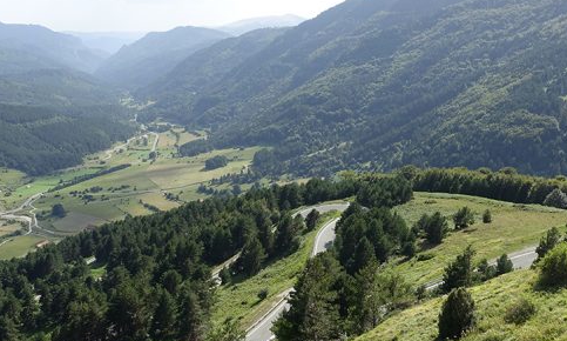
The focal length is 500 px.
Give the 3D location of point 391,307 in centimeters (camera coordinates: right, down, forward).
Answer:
(1333, 1720, 6274)

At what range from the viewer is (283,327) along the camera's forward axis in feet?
162

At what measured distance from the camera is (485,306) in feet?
133

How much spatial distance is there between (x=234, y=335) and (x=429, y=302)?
2289 centimetres

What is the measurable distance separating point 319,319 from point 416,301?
65.2 feet

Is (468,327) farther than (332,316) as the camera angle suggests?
No

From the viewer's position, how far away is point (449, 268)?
61.2m

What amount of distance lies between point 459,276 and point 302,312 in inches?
865

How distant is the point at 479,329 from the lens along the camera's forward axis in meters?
36.3

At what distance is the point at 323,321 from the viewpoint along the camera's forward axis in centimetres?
4889

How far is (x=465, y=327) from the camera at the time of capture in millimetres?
36965

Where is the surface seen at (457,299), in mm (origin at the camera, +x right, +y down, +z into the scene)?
(12556, 9445, 36933)

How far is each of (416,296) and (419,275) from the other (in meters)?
16.4

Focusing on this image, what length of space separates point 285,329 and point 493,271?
1349 inches

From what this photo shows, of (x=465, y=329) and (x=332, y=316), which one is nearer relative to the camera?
(x=465, y=329)

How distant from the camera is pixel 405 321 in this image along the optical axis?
46.5 m

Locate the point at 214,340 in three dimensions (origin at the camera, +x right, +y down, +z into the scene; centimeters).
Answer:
(-585, 1426, 4101)

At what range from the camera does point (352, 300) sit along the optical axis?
59458 millimetres

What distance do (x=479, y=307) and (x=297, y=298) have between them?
1816cm

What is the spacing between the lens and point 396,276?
6646 cm
